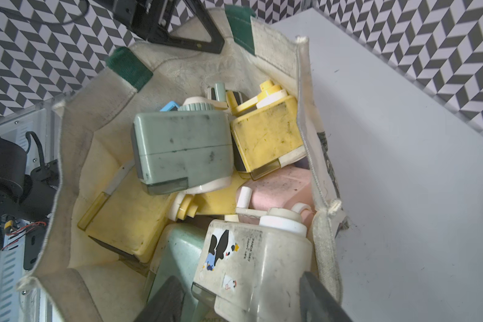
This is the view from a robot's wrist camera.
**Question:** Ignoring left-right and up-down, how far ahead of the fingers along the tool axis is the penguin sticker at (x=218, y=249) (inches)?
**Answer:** 2 inches

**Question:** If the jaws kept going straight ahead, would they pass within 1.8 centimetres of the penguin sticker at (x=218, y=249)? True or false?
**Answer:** False

